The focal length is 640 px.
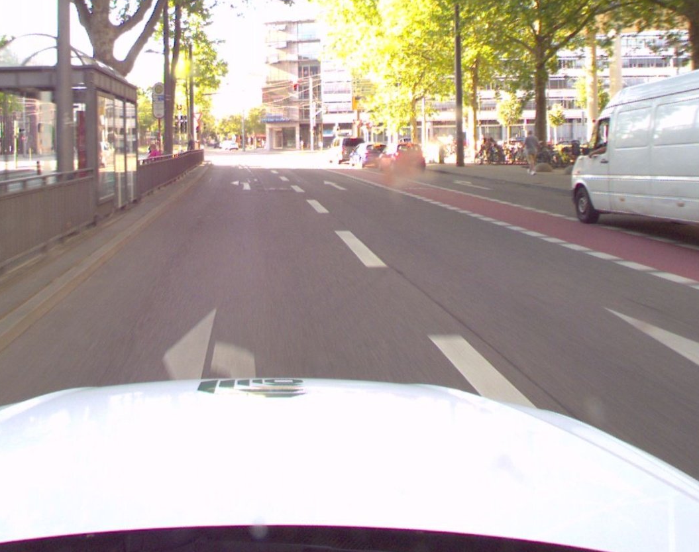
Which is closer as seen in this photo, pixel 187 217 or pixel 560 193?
pixel 187 217

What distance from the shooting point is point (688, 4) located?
1841 cm

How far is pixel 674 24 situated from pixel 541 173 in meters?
8.77

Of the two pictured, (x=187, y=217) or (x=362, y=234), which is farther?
(x=187, y=217)

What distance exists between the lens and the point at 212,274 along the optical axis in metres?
7.47

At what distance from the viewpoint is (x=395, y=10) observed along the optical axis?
111ft

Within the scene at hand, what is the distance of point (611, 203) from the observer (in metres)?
12.0

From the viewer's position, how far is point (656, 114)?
10374mm

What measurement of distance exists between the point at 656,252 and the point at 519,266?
2.45 m

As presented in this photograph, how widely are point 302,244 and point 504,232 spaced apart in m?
3.92

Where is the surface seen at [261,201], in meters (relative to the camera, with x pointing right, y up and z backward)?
(-2.31, 1.85, -16.47)

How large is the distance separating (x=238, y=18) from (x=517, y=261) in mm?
22641

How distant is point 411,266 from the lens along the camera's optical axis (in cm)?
824

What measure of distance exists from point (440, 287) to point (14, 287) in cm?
431

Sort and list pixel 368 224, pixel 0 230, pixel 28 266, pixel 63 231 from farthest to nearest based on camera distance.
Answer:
pixel 368 224 > pixel 63 231 > pixel 28 266 > pixel 0 230

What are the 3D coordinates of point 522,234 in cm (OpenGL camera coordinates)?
(274, 71, -1123)

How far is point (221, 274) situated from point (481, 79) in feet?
151

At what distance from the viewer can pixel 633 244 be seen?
34.6 ft

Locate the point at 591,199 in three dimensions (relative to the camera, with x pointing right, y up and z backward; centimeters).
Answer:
(438, 148, -1278)

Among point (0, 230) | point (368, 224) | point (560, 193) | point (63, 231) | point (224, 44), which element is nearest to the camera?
point (0, 230)

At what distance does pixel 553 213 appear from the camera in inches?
580

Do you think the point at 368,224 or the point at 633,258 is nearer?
the point at 633,258

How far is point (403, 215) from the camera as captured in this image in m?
13.8
